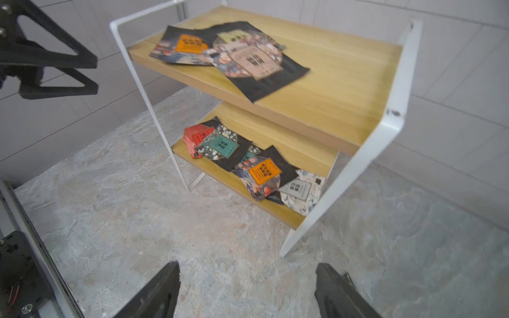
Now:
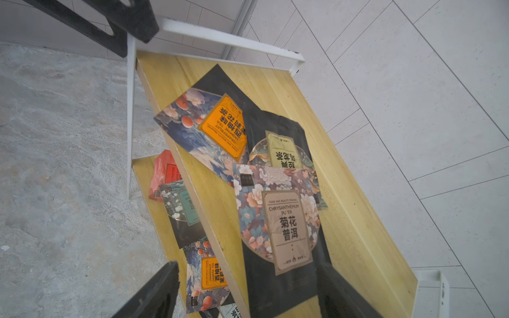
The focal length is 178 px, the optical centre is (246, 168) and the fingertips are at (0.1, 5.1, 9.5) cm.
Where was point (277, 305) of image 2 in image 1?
[265, 91]
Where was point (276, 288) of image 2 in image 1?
[260, 85]
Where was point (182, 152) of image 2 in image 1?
[173, 66]
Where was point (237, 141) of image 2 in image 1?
[201, 47]
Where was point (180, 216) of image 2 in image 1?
[218, 156]
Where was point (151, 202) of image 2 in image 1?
[196, 161]
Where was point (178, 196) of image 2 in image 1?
[209, 146]
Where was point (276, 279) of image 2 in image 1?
[258, 82]
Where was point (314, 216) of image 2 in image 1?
[274, 51]
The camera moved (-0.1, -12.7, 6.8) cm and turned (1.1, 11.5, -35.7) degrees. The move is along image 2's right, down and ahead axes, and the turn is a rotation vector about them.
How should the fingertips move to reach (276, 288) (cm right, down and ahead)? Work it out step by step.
Match in image 1: (260, 85)
Lens distortion: small, but non-square pixels can throw off triangulation
Estimated depth ~ 11.0 cm
Right of the camera ~ 1.9 cm
Down from the camera ~ 6.9 cm
From the fingertips = (right, down, depth) - fingertips = (1.9, 6.9, 11.0) - (0.1, 5.1, 9.5) = (1.8, 1.8, 1.5) cm
Is that point where the fingertips would close? no
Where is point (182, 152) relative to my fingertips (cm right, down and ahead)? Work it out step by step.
Match in image 1: (173, 66)
Lens distortion: small
With the camera's turn undone = (173, 66) rotated by (-1.1, -11.5, 35.7) degrees = (211, 28)
Disparity in y = 28 - 152 = -124 px
Pixels from centre = 28 - 168 = -140 px
Depth = (focal length * move down - pixels from centre * move ahead) / disparity = (178 * (-12.7) - (-140) * 6.8) / (-124) = (-2260.6 - (-952)) / (-124) = -1308.6 / (-124) = 10.6 cm
Right of the camera = (x - centre x) * depth / focal length = (182 - 246) * 10.6 / 178 = -3.8 cm
Down from the camera = (y - centre y) * depth / focal length = (152 - 168) * 10.6 / 178 = -1.0 cm
From the fingertips = (right, down, depth) - fingertips = (-3.8, -1.0, 10.6) - (0.1, 5.1, 9.5) = (-3.9, -6.1, 1.1) cm
Is that point where the fingertips would close? no
